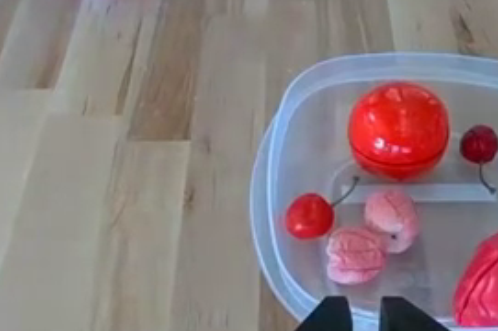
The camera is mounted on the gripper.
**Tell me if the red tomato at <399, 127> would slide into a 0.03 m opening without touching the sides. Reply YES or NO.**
NO.

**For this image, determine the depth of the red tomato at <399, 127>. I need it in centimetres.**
~30.4 cm.

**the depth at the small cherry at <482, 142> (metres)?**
~0.338 m.

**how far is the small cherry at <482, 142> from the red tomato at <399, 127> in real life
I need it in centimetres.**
~6.2 cm.

